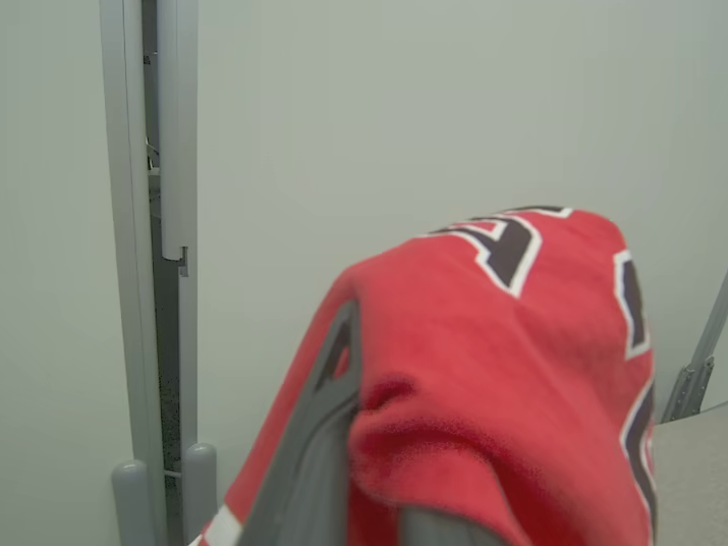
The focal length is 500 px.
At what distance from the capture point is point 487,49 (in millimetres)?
566

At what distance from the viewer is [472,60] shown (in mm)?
565

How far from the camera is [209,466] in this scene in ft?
2.05

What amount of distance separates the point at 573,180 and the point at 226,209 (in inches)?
18.86

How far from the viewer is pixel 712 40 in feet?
2.31

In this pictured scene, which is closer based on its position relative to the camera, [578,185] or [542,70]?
[542,70]

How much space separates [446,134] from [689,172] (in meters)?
0.49

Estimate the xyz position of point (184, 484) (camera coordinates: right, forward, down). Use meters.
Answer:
(-0.226, 0.618, 0.266)

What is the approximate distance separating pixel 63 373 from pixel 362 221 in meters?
0.35

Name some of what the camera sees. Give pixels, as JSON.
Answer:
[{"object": "red jersey", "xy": [525, 357]}]

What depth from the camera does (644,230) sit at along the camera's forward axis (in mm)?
810

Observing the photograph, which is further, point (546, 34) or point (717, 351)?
point (717, 351)

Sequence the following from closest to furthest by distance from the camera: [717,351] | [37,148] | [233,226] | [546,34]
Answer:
1. [37,148]
2. [233,226]
3. [546,34]
4. [717,351]

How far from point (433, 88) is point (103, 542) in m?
0.67

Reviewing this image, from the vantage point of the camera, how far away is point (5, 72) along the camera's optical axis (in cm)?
40.0

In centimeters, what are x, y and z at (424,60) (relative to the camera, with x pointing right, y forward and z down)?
(6.4, 54.2, -22.9)

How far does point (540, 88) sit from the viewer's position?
0.62 m

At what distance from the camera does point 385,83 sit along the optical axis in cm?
53.4
